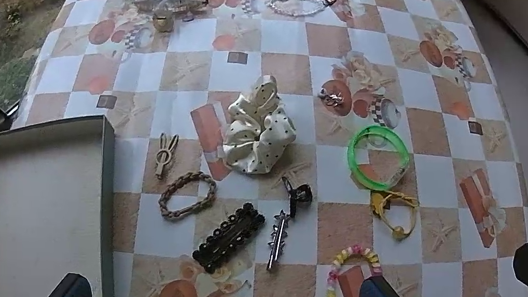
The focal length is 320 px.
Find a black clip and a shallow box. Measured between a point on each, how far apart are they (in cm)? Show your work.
Black clip: pixel (228, 238), depth ≈ 32.1 cm
Shallow box: pixel (33, 245), depth ≈ 32.5 cm
Difference across the image ≈ 22.8 cm
Depth difference = 32.5 - 32.1 = 0.4 cm
Distance = √(difference across the image² + depth difference²) = √(22.8² + 0.4²) = 22.8 cm
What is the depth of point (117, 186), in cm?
34.9
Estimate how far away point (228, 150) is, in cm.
33.8
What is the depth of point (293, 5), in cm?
42.4
